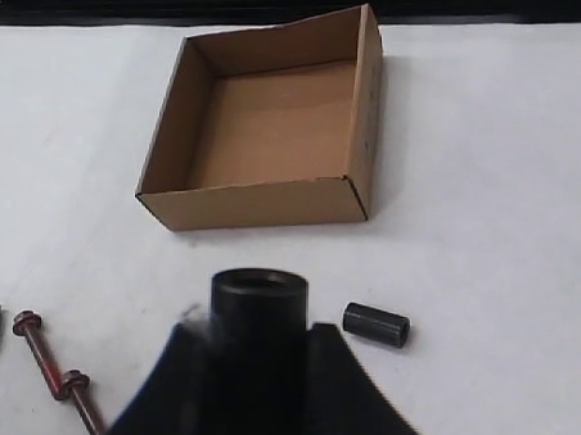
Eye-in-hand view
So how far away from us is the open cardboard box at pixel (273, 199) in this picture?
38.9 cm
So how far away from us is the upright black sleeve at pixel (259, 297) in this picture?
10.5 cm
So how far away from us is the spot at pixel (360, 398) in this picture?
9.0 cm
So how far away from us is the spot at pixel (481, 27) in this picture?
45.0 cm
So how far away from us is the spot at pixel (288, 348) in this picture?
10.7 cm
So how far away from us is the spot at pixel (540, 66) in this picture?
41.6 cm
